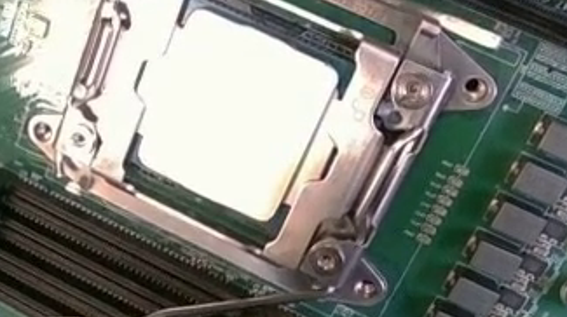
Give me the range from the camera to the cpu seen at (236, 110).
About 16.3 centimetres.
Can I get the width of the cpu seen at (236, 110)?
About 4.3 centimetres.
